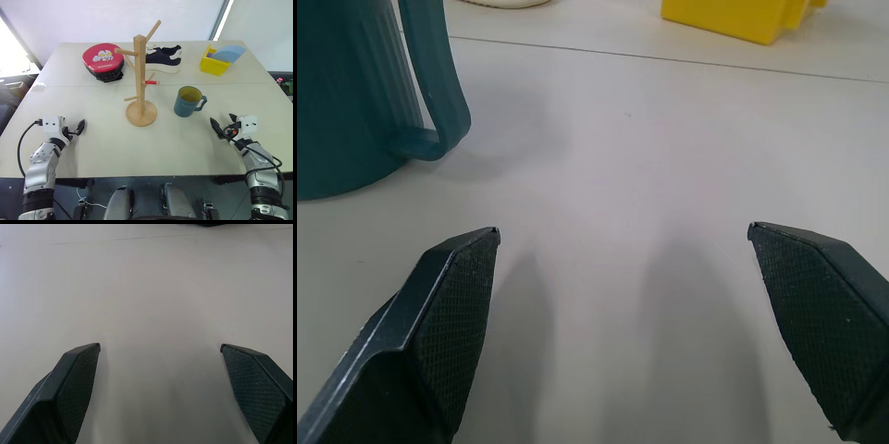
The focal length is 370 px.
The 3D distance between the spot at x=632, y=290 and the spot at x=538, y=270 comes to 3.0 cm.
The distance between the lens and the mug @ x=344, y=110 is 11.8 cm.
The depth of the spot at x=632, y=290 is 11.4 cm.
The distance from the camera to the spot at x=537, y=109 exceeds that to the spot at x=502, y=430 by 10.3 cm.
Ranking the spot at x=538, y=270 and the spot at x=791, y=246 by depth, the farther comes out as the spot at x=538, y=270.
